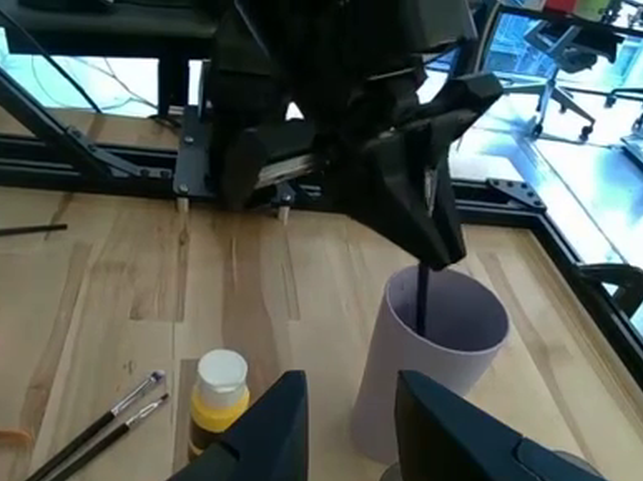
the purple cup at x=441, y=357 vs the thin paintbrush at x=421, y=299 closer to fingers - the purple cup
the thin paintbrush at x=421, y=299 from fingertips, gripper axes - right: 6.0 cm, down: 6.7 cm and forward: 22.4 cm
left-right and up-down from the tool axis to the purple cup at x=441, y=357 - right: 6.1 cm and down: 8.0 cm
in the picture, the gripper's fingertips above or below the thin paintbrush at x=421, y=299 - below
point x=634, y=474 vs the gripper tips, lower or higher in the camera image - lower
